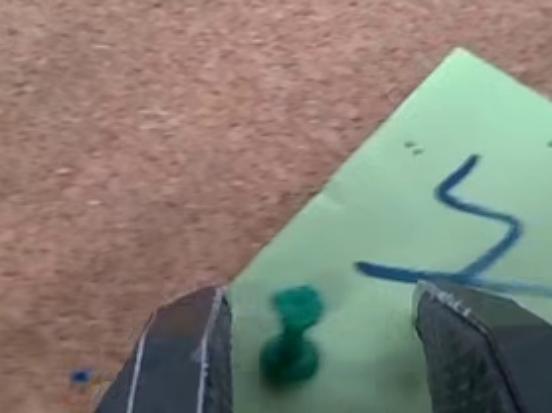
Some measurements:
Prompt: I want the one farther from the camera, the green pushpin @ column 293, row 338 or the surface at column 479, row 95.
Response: The surface at column 479, row 95.

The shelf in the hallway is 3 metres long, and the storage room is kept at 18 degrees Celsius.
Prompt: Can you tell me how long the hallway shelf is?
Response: The hallway shelf is 3 metres long.

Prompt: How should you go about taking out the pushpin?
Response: I should grip it gently by its head and pull it straight out, so the point doesn't tear the paper.

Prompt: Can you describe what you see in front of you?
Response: I see a light green note on a brown, speckled surface that looks like cork. A green pushpin stands on the note between my two dark gripper fingers, and there is a dark blue zigzag line drawn on the paper. A small blue object is also partly visible near the lower left.

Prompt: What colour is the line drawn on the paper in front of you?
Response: The line drawn on the paper is dark blue.

